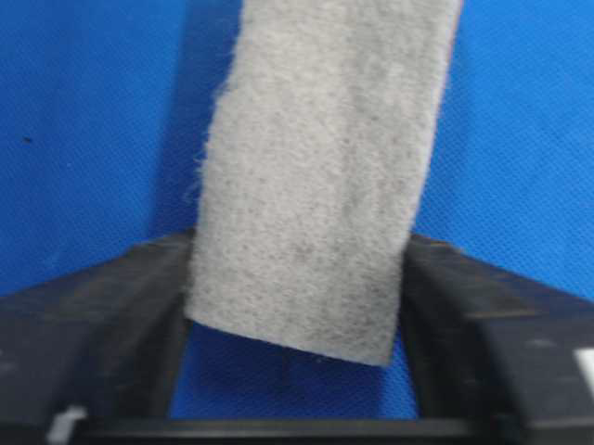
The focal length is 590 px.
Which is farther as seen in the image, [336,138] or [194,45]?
[194,45]

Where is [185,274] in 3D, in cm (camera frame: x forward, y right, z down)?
(14.9, -2.6, 1.4)

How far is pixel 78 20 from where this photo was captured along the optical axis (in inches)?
6.57

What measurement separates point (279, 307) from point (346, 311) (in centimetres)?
1.5

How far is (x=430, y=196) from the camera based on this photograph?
0.521 ft

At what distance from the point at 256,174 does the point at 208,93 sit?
0.162 feet

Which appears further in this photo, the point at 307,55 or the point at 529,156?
the point at 529,156

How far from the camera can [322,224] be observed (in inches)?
5.00

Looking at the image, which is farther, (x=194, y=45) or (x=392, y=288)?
(x=194, y=45)

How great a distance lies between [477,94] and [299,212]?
2.54 inches

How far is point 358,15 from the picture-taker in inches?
5.13

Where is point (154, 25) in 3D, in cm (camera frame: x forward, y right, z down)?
(16.6, -3.7, -5.4)

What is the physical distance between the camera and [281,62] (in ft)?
0.421

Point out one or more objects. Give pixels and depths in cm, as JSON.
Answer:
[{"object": "sponge", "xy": [316, 185], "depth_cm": 12.6}]

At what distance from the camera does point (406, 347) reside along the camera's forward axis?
0.472 ft

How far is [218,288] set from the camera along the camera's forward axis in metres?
0.132

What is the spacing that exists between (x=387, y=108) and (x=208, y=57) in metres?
0.064

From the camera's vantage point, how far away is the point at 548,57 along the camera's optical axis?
154 millimetres
